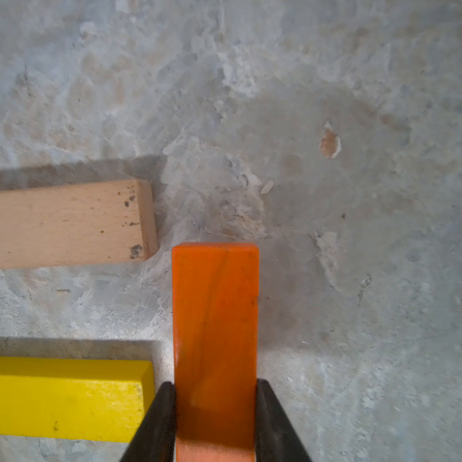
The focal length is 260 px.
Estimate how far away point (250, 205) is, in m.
0.111
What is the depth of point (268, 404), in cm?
8.0
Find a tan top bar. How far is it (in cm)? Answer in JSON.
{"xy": [40, 226], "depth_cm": 10.4}
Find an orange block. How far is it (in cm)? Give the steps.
Pixel: (215, 320)
Opposite edges: (173, 351), (256, 351)
Apparent size = 256 - 173 = 83 px
True size ≈ 2.7 cm
Distance from the camera = focal length · true size / apparent size = 260 · 2.7 / 83 = 8.5 cm
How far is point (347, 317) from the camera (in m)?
0.114
